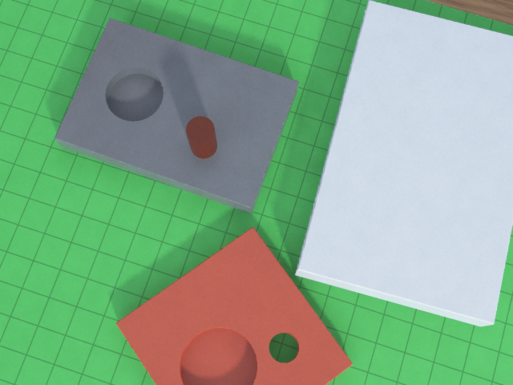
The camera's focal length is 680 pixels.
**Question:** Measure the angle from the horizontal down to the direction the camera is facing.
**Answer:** 76°

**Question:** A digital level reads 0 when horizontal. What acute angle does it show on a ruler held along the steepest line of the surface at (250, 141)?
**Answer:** 0°

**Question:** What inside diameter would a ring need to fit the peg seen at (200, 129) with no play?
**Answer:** 1.8 centimetres

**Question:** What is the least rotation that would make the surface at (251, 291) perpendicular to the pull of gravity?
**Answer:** 0°

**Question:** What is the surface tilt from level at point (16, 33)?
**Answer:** 0°

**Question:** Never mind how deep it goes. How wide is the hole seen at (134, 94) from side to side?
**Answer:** 4.1 centimetres

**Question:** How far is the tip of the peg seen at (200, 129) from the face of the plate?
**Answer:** 3.3 centimetres

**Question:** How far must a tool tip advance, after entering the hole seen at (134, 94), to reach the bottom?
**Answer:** 1.1 centimetres

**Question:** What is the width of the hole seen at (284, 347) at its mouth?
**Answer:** 2.0 centimetres

